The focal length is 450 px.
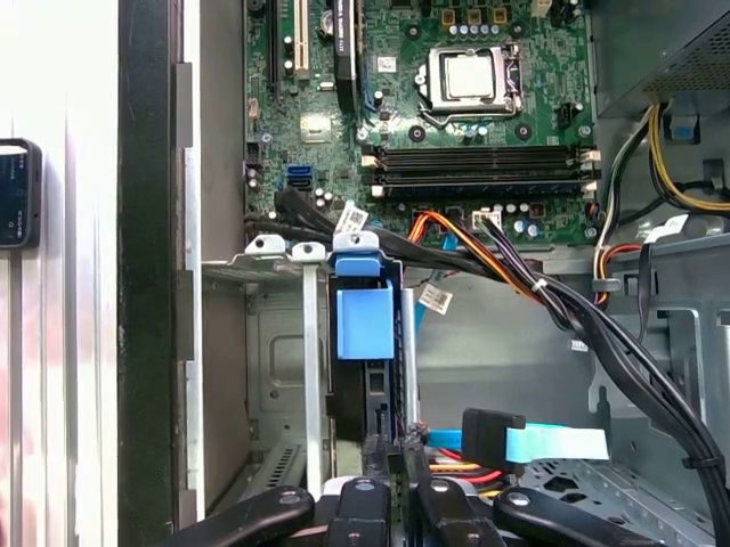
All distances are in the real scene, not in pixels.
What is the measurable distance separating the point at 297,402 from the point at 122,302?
18.7 cm

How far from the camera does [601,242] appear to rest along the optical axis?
299 mm

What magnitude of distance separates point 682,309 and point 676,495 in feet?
0.340

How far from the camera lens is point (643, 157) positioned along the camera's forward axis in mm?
319

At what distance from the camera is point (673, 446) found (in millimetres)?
250

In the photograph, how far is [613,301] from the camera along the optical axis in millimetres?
281

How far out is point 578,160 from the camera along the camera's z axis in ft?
0.984

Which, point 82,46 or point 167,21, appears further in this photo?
point 82,46

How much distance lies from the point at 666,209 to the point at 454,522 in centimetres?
31.5

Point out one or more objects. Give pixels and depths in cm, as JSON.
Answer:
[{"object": "disk", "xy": [365, 389], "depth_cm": 17.0}]

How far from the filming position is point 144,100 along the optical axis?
155mm

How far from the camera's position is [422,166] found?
303mm

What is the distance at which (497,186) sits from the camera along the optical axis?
0.944 feet

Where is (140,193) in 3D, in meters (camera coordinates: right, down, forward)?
(-0.076, -0.029, 0.153)

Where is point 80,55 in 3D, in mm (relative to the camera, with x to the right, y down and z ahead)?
(-213, -167, 334)

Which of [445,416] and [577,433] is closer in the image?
[577,433]

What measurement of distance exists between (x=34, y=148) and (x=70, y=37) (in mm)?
90

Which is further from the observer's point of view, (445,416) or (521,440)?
(445,416)
